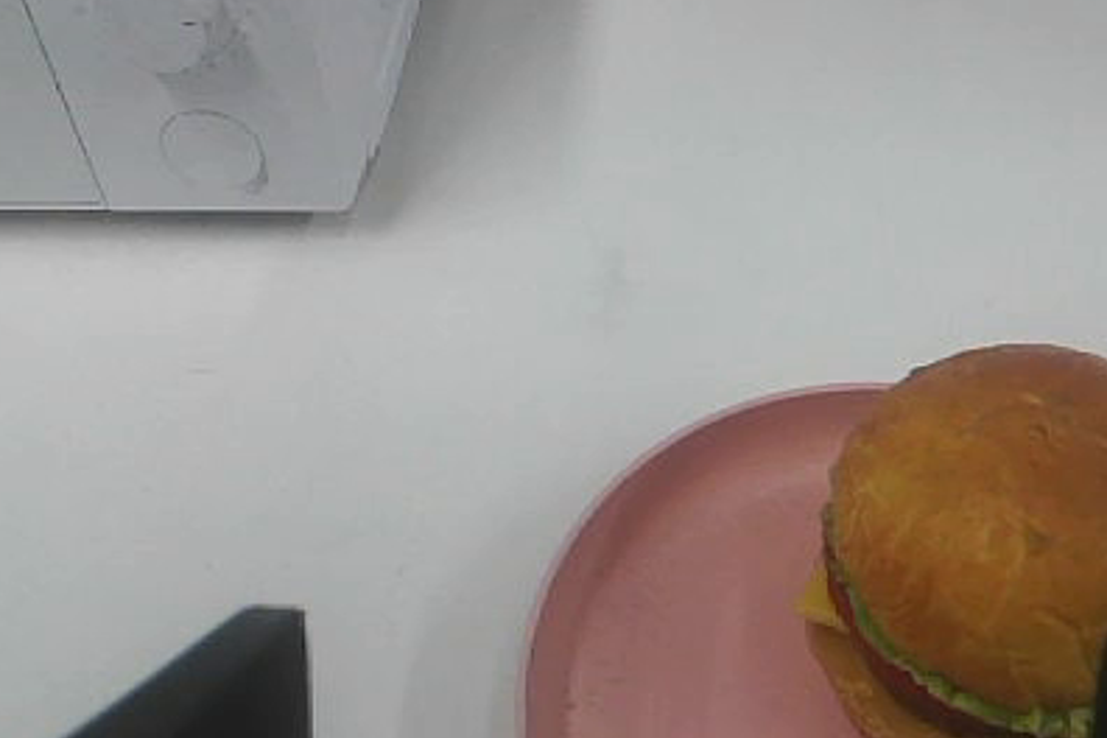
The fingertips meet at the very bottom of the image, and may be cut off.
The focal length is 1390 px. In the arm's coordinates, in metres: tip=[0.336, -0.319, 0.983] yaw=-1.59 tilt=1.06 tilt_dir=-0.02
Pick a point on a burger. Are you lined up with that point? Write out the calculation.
Burger: at (1030, 543)
Spot straight below the gripper: below the picture
Offset right in the picture ≈ 0.076 m
Offset up in the picture ≈ 0.117 m
Picture right, in the arm's axes = (cos(yaw), sin(yaw)) = (cos(-1.59), sin(-1.59)) = (-0.019, -1.000)
Picture up, in the arm's axes = (-sin(yaw), cos(yaw)) = (1.000, -0.019)
Move = offset right × picture right + offset up × picture up = 0.076 × (-0.019, -1.000) + 0.117 × (1.000, -0.019) = (0.116, -0.078) m
Goal = tip + move = (0.336, -0.319) + (0.116, -0.078) = (0.452, -0.397) m
Length of the move = √(0.116² + (-0.078)²) = 0.140 m
Lined up (within 0.02 m)? 0.140 ≥ 0.02, so no
